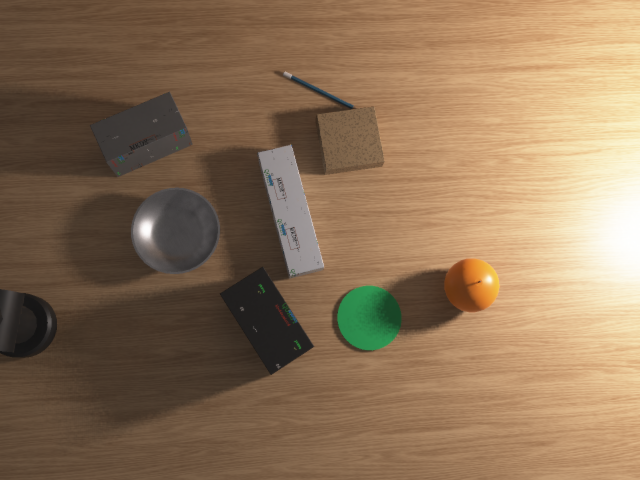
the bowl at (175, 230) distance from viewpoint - 1063 mm.
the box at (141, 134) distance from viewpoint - 1010 mm.
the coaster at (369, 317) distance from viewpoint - 1060 mm.
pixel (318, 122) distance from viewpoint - 1082 mm.
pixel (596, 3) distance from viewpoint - 1182 mm.
